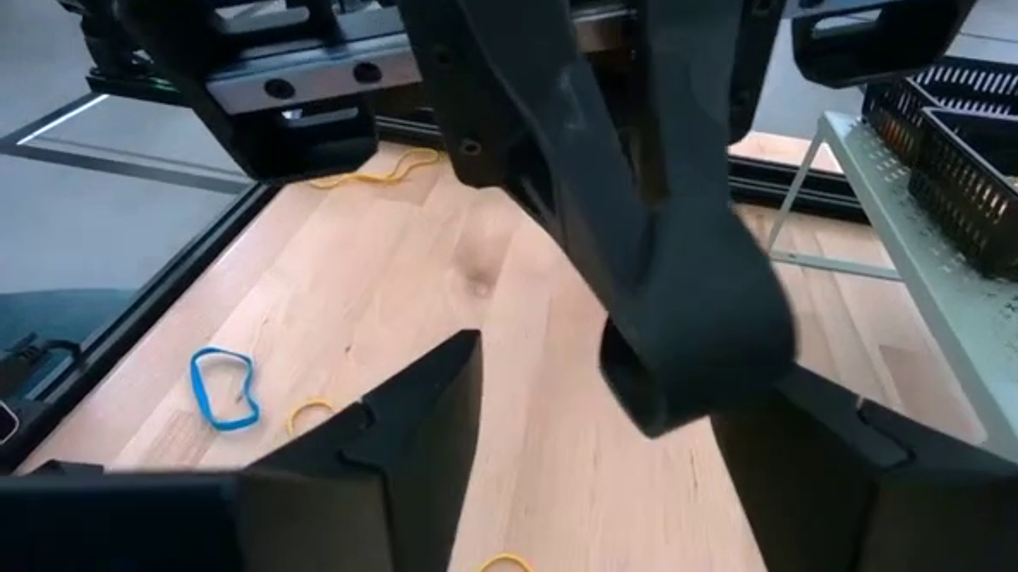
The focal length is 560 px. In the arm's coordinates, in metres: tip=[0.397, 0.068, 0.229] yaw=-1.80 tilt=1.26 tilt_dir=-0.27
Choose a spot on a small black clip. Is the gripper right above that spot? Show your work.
Small black clip: at (690, 363)
Spot straight below the gripper: (600, 355)
Gap right in the picture ≈ 0.004 m
Gap up in the picture ≈ -0.027 m
Picture right, in the arm's axes = (cos(yaw), sin(yaw)) = (cos(-1.80), sin(-1.80)) = (-0.227, -0.974)
Picture up, in the arm's axes = (-sin(yaw), cos(yaw)) = (0.974, -0.227)
Move = gap right × picture right + gap up × picture up = 0.004 × (-0.227, -0.974) + (-0.027) × (0.974, -0.227) = (-0.027, 0.002) m
Goal = tip + move = (0.397, 0.068) + (-0.027, 0.002) = (0.370, 0.070) m
Distance to move = √((-0.027)² + 0.002²) = 0.027 m
Lined up (within 0.02 m)? 0.027 ≥ 0.02, so no
